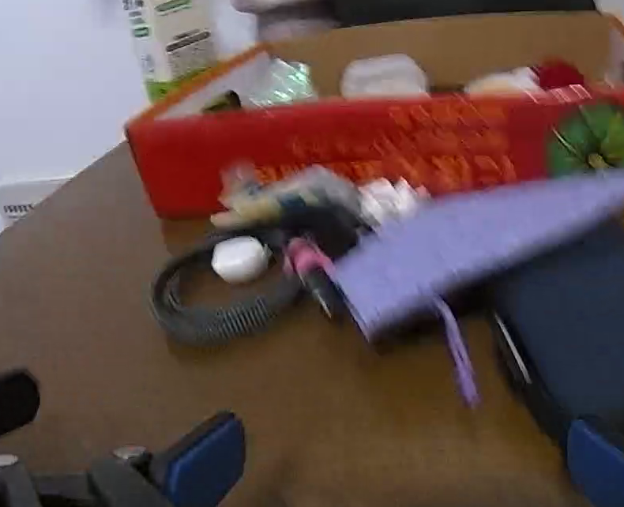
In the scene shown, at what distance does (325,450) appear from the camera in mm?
197

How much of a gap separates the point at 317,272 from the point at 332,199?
0.041 meters

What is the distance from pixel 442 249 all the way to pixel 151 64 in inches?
18.84

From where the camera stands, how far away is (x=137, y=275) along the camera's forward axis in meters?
0.340

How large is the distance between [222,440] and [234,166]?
0.247m

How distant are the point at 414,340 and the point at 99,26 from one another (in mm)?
837

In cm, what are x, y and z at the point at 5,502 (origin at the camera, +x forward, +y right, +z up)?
(7.7, -4.9, -3.7)

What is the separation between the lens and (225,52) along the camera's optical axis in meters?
0.767

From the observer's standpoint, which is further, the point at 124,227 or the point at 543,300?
the point at 124,227

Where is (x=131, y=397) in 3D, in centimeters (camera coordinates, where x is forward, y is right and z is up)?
(24.6, -8.1, -6.2)

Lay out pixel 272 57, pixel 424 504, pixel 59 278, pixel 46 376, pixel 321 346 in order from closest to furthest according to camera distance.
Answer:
pixel 424 504
pixel 321 346
pixel 46 376
pixel 59 278
pixel 272 57

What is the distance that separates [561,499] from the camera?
0.507ft

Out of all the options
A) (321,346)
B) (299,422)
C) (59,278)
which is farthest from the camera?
(59,278)

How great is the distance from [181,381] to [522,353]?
0.144m

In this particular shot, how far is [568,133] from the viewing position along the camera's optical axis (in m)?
0.268

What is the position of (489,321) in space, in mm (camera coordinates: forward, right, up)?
(232, 72, -28)

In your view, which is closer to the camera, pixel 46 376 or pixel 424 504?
pixel 424 504

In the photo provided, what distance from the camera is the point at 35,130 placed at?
1.052 metres

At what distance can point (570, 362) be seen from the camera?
167mm

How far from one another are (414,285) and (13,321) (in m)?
0.260

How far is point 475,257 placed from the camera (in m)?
0.206

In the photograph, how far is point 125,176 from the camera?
1.662 ft

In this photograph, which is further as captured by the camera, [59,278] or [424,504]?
[59,278]
